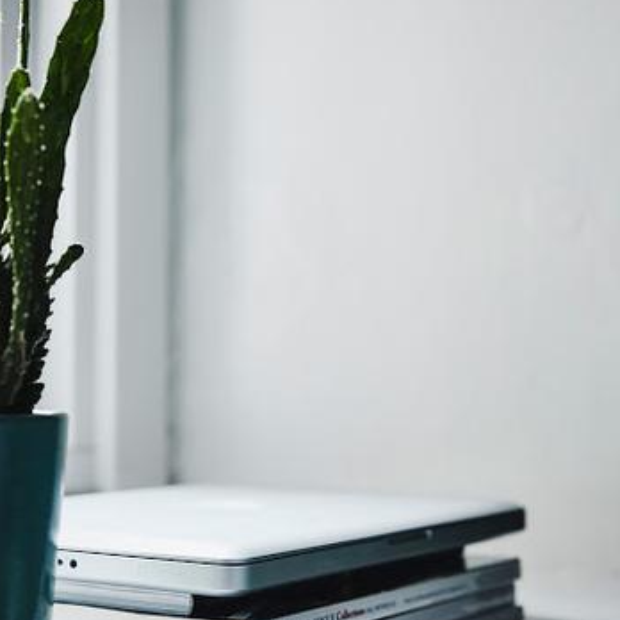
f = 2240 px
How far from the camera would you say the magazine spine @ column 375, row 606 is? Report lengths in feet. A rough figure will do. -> Around 5 feet.
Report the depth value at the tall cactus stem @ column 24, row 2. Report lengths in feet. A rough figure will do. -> Around 4 feet.
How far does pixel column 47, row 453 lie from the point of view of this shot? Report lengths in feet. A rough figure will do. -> Around 4 feet.
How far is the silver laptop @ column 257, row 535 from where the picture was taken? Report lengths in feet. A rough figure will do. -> Around 5 feet.
